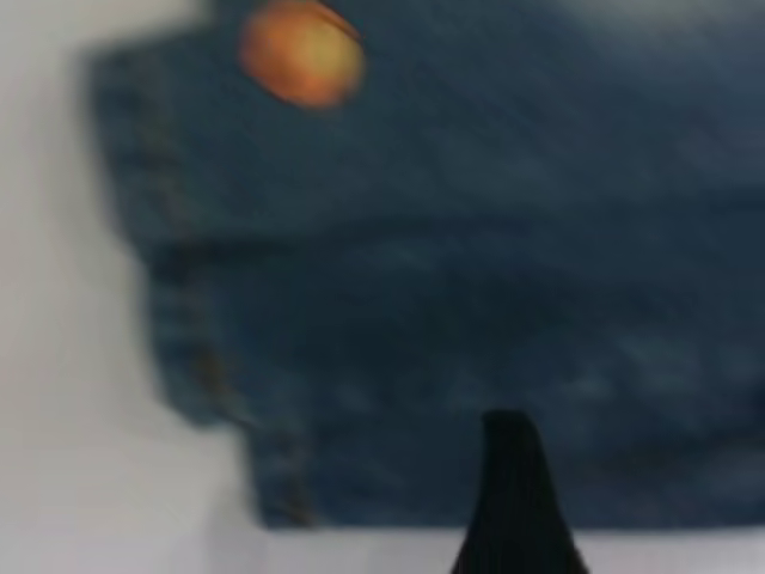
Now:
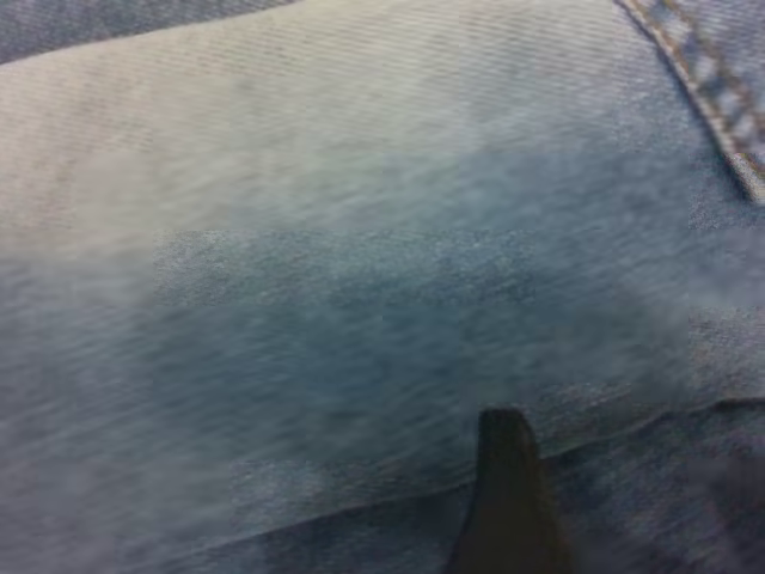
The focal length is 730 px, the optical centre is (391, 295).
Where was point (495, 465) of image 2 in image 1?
on the gripper
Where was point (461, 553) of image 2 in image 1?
on the gripper
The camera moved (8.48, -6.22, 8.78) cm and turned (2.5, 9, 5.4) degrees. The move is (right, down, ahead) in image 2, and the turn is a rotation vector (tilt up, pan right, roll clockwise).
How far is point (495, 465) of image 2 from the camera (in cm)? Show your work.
Same point in image 1: it moves with the camera, so can't triangulate
Estimated depth: about 10.5 cm
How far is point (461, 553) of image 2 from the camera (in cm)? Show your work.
Same point in image 1: it moves with the camera, so can't triangulate
Estimated depth: about 8.6 cm
